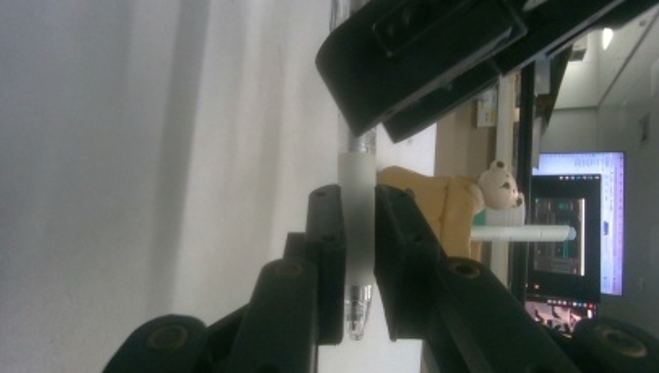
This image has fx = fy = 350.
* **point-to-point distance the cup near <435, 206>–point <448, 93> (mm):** 154
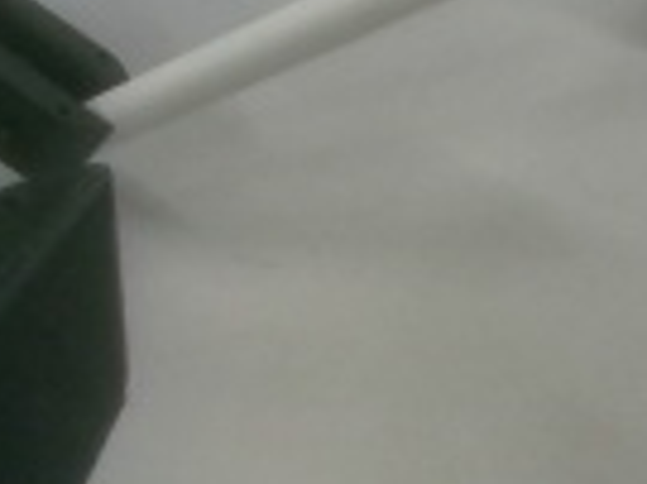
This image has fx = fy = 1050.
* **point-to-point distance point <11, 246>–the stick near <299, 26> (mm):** 137
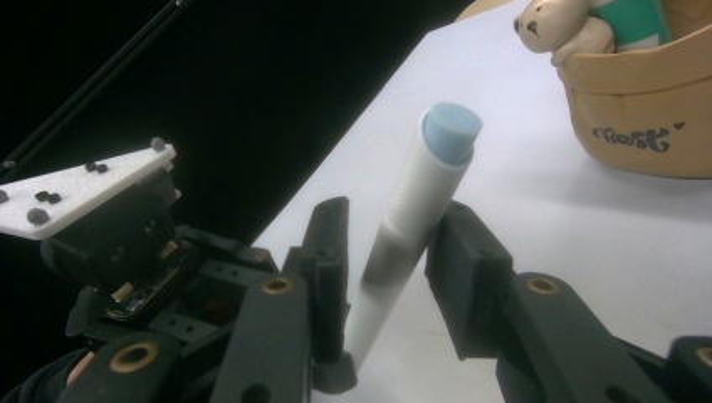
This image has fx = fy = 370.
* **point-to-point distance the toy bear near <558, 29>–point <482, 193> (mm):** 124
